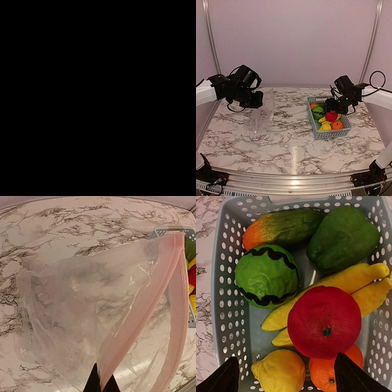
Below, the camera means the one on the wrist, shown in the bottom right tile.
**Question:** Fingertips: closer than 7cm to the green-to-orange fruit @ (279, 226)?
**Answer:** No

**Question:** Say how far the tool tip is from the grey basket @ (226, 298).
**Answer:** I'd put it at 11.6cm.

